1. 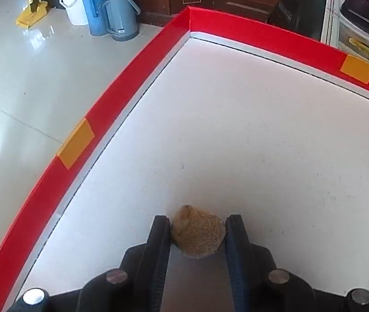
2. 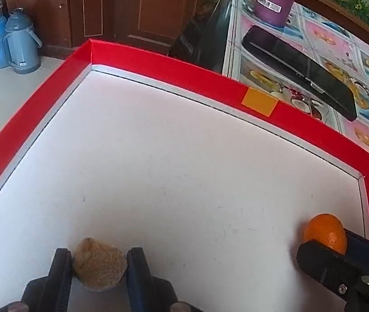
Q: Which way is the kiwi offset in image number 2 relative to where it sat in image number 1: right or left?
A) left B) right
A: A) left
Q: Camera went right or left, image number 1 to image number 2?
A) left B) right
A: B) right
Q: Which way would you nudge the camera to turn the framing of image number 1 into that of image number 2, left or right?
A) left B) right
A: B) right
